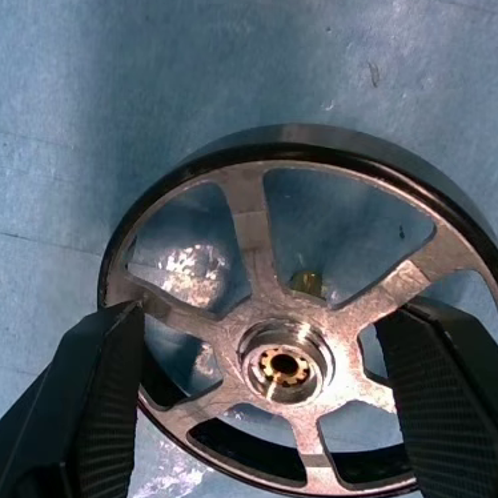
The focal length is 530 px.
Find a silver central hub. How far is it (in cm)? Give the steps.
Pixel: (285, 358)
Endpoints: (240, 362), (330, 362)
Apparent size = 330 - 240 = 90 px
Physical size ≈ 1.8 cm
Depth = focal length × physical size / apparent size = 530 × 1.8 / 90 = 10.6 cm
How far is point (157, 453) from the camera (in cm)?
14.1
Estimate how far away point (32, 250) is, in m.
0.12
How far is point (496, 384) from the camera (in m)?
0.07
